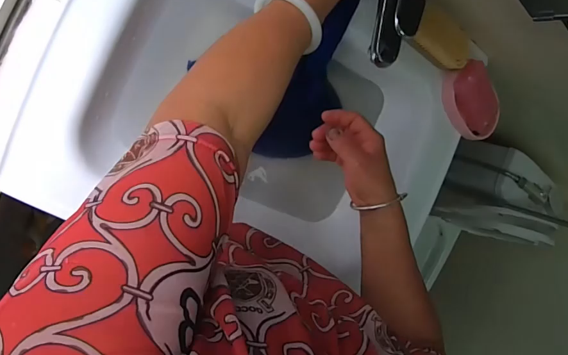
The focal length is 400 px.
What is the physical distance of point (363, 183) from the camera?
0.438 m

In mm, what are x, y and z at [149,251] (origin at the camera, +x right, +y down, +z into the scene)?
(-65, 38, 185)

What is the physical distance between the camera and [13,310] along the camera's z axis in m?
0.142

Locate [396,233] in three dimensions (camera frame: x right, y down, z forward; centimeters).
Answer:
(13.1, 6.7, 44.7)

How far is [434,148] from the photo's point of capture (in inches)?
23.58

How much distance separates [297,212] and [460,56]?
13.67 inches

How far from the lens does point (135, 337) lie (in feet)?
0.494

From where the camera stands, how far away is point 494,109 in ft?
1.945

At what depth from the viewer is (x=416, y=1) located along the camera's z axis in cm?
35.0

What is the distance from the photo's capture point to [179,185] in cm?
22.0

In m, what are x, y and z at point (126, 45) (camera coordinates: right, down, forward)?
(-0.190, -0.156, 0.432)

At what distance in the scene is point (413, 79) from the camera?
57.9cm

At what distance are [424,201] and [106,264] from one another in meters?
0.538

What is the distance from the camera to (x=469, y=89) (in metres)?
0.544
